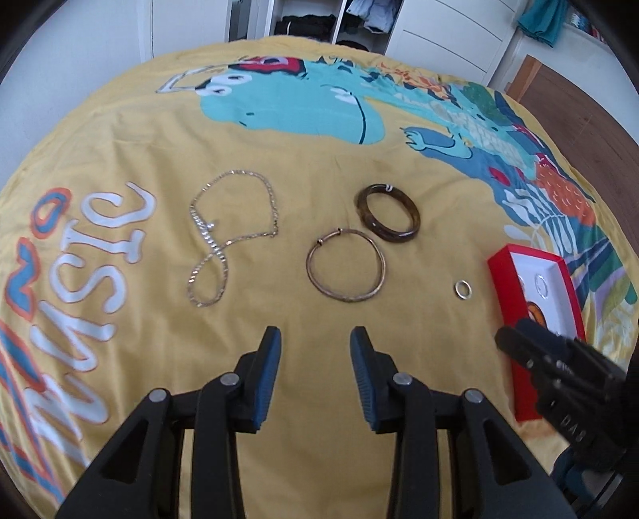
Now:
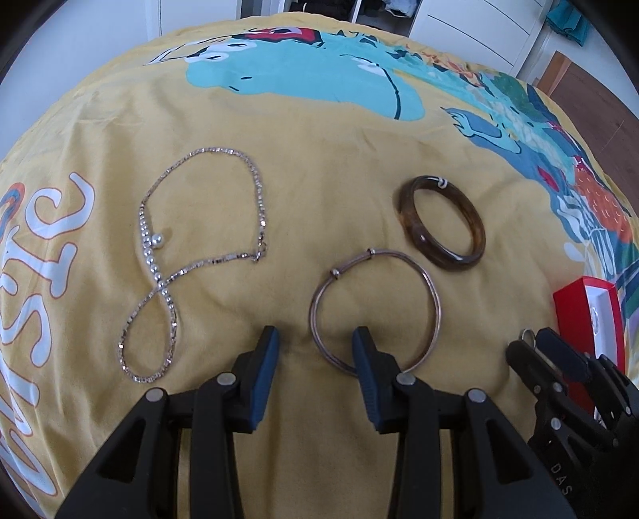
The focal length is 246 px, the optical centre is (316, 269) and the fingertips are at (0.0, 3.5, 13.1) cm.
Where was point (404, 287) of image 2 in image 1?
[361, 249]
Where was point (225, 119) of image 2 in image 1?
[242, 149]
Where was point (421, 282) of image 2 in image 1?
[371, 247]
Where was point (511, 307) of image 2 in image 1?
[443, 266]
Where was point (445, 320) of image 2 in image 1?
[389, 270]
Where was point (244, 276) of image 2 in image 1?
[266, 245]
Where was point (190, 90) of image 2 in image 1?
[209, 123]
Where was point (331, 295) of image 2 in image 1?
[318, 254]
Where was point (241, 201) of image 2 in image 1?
[261, 203]
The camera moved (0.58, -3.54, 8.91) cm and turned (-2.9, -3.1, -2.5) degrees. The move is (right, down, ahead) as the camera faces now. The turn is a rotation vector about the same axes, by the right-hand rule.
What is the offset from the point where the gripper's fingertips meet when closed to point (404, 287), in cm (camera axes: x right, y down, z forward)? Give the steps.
In image 1: (361, 249)
Lens distortion: small
Without the rotation = (361, 249) rotated by (2.9, 3.1, 2.5) degrees = (376, 238)
Parallax in y = 238 - 287 = -49 px
Pixels from centre = 238 - 269 = -31 px
Depth = (focal length * move down - pixels from centre * move ahead) / parallax = (246 * (-3.54) - (-31) * 8.91) / (-49) = (-870.84 - (-276.21)) / (-49) = -594.63 / (-49) = 12.1 cm
Right of the camera: about 4.6 cm
Down from the camera: about 0.9 cm
Offset = (right, down, depth) - fingertips = (4.6, 0.9, 12.1) - (0.0, 3.5, 13.1) = (4.6, -2.6, -1.0) cm
If I closed now, would that point be between the fingertips? no
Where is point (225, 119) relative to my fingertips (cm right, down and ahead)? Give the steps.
In image 1: (242, 149)
Lens distortion: too large to triangulate
Depth: about 16.0 cm
Right of the camera: about -7.3 cm
Down from the camera: about -12.0 cm
Offset = (right, down, depth) - fingertips = (-7.3, -12.0, 16.0) - (0.0, 3.5, 13.1) = (-7.3, -15.5, 2.9) cm
If I closed now, would that point be between the fingertips? no
